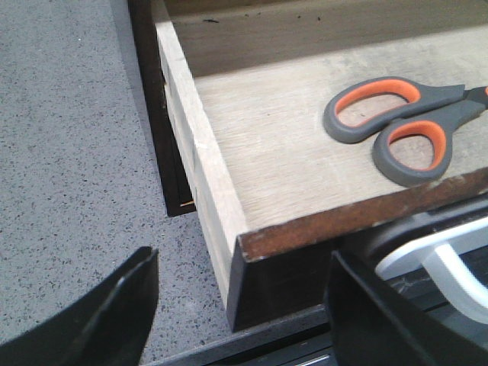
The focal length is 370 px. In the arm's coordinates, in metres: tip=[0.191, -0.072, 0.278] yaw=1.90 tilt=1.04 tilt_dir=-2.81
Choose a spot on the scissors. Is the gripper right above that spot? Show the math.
Scissors: at (435, 110)
Going straight down, the gripper lands at: (243, 274)
Error right in the image ≈ 0.124 m
Error up in the image ≈ 0.138 m
Image right, in the arm's axes = (cos(yaw), sin(yaw)) = (cos(1.90), sin(1.90)) = (-0.323, 0.946)
Image up, in the arm's axes = (-sin(yaw), cos(yaw)) = (-0.946, -0.323)
Move = error right · image right + error up · image up = 0.124 · (-0.323, 0.946) + 0.138 · (-0.946, -0.323) = (-0.171, 0.073) m
New position = tip + move = (0.191, -0.072) + (-0.171, 0.073) = (0.020, 0.001) m
Length of the move = √((-0.171)² + 0.073²) = 0.186 m
Lined up (within 0.02 m)? 0.186 ≥ 0.02, so no
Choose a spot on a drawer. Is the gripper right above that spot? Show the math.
Drawer: at (253, 69)
Going straight down, the gripper lands at: (243, 274)
Error right in the image ≈ 0.007 m
Error up in the image ≈ 0.181 m
Image right, in the arm's axes = (cos(yaw), sin(yaw)) = (cos(1.90), sin(1.90)) = (-0.323, 0.946)
Image up, in the arm's axes = (-sin(yaw), cos(yaw)) = (-0.946, -0.323)
Move = error right · image right + error up · image up = 0.007 · (-0.323, 0.946) + 0.181 · (-0.946, -0.323) = (-0.173, -0.052) m
New position = tip + move = (0.191, -0.072) + (-0.173, -0.052) = (0.018, -0.124) m
Length of the move = √((-0.173)² + (-0.052)²) = 0.181 m
Lined up (within 0.02 m)? 0.181 ≥ 0.02, so no
